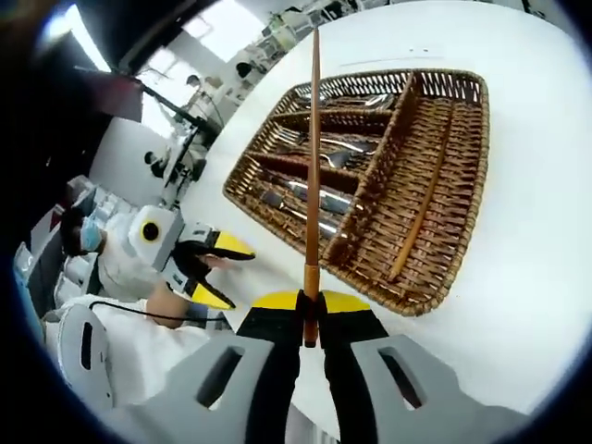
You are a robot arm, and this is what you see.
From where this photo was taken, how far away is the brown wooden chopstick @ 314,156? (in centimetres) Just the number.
11.4
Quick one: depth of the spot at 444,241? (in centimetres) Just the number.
13.7
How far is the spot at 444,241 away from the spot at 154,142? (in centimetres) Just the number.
440.2
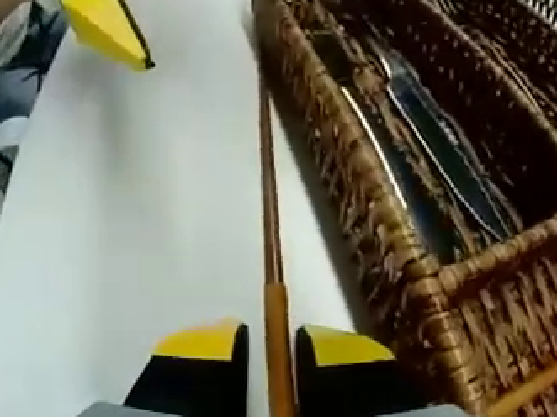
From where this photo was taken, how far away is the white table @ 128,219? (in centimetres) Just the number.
16.0
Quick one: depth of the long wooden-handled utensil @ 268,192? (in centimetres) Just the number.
16.2
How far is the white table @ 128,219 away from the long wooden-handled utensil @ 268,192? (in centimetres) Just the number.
6.8
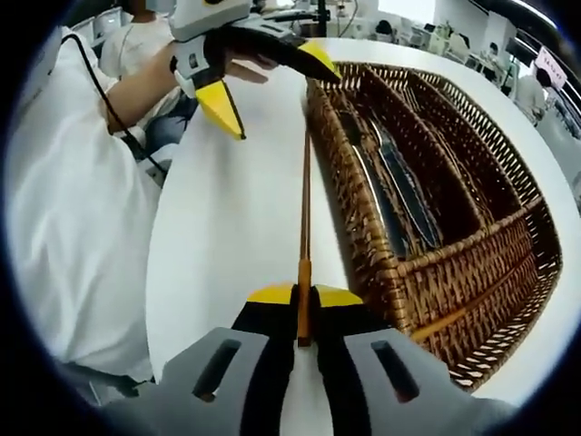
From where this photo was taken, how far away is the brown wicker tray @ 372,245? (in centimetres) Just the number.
8.8
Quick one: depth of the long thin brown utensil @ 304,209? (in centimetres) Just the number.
15.5
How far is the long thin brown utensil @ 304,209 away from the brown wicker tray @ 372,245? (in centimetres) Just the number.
7.6
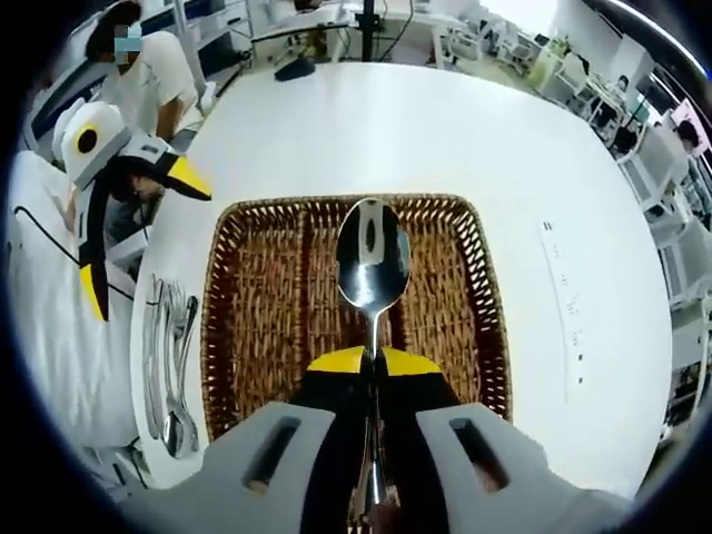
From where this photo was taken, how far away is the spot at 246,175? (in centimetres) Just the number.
28.4
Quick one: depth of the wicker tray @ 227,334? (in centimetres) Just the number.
18.3
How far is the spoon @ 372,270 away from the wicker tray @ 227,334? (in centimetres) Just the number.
15.7
